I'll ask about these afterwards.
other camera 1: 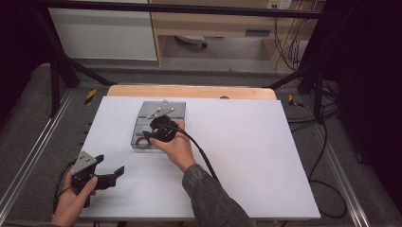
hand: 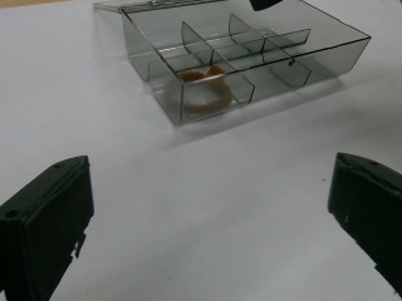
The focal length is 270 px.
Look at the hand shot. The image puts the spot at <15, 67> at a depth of 238 mm.
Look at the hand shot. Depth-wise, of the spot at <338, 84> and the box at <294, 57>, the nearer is the box at <294, 57>.
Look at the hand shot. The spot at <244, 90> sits 214 mm from the camera.
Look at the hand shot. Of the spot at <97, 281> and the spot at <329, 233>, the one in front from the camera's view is the spot at <97, 281>.
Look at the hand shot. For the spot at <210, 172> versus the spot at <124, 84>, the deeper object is the spot at <124, 84>.
